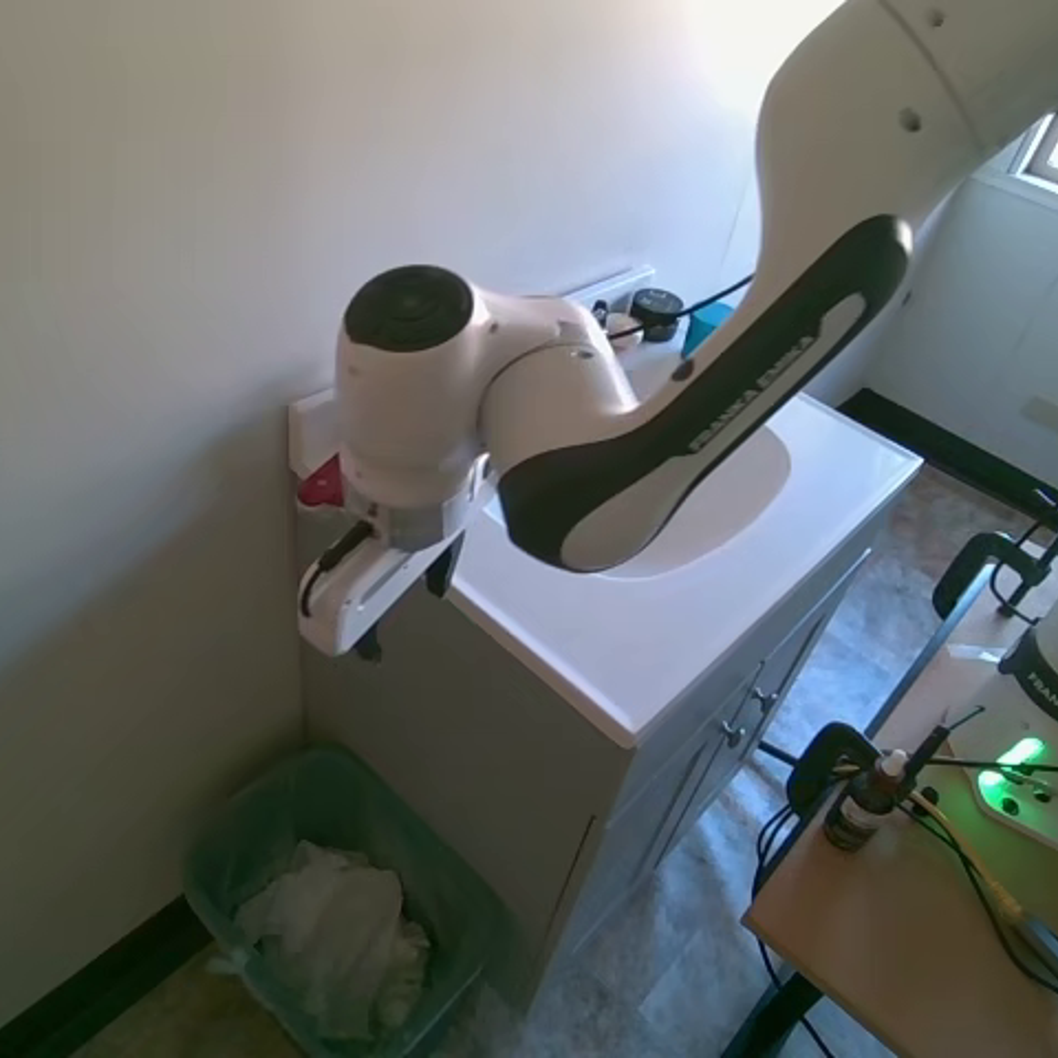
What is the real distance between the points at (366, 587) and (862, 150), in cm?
38.5
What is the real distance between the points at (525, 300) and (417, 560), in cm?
21.4
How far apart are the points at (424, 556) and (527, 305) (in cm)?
21.5
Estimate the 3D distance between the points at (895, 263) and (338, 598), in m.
0.380
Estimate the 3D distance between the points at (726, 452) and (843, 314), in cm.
9.4
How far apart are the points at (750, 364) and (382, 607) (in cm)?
31.8
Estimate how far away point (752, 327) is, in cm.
44.6
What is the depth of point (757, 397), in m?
0.463
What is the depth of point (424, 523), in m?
0.569
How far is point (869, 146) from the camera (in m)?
0.423
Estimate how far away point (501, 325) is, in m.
0.489
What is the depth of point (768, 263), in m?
0.449
